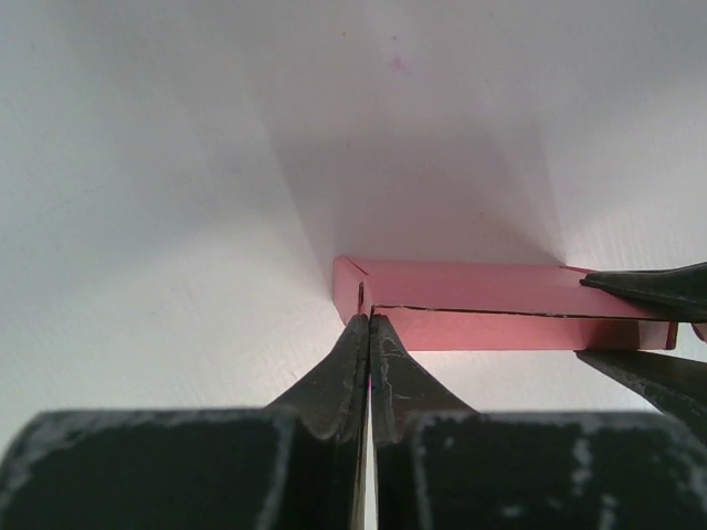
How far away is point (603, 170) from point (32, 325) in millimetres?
295

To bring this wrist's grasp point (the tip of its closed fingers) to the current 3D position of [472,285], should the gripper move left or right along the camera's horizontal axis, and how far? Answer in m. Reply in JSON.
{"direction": "right", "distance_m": 0.042}

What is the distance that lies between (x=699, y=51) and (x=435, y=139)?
15.3cm

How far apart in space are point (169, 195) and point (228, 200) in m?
0.026

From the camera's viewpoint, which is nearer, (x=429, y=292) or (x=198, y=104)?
(x=429, y=292)

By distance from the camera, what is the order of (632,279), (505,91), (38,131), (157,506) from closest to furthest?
(157,506)
(632,279)
(38,131)
(505,91)

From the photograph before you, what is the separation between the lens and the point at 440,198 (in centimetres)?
23.9

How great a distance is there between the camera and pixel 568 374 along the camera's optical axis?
0.271 meters

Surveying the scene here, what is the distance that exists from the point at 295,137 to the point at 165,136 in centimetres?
5.8

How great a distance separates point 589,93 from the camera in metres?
0.239

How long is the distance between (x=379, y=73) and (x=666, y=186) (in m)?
0.172

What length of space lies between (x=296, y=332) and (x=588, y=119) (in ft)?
0.615

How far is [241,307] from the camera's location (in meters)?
0.236

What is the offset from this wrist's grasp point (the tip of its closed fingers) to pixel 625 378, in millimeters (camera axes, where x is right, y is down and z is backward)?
(89, 21, -9)

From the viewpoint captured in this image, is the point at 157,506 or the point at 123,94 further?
the point at 123,94

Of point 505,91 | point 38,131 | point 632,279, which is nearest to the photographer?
point 632,279

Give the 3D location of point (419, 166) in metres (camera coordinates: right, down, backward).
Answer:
(0.033, -0.049, -0.235)

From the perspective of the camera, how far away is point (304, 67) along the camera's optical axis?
218 millimetres

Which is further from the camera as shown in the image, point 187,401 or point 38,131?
point 187,401

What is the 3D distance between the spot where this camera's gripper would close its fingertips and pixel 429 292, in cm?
3.2

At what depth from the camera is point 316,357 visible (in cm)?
24.7

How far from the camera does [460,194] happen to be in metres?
0.240

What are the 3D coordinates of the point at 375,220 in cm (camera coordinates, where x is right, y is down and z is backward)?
(1.1, -2.2, -23.7)

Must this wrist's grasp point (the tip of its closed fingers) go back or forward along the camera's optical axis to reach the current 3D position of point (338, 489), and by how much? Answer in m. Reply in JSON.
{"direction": "back", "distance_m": 0.093}

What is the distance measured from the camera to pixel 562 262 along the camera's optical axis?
25.6 cm

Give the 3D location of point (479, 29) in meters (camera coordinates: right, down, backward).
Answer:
(0.061, -0.114, -0.225)

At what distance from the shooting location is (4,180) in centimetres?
21.1
